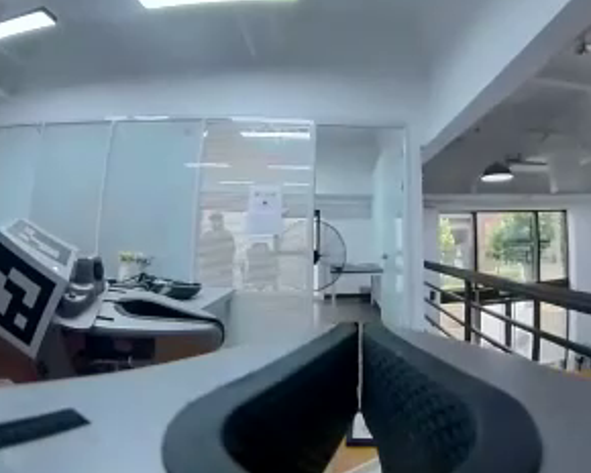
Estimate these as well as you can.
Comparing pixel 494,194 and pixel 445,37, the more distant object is pixel 494,194.
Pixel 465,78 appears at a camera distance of 1.74m.
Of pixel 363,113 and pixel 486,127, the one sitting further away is pixel 486,127.
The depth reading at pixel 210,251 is 2.98m.
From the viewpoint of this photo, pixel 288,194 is 2.94m away.
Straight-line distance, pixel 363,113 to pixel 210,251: 2.01m.
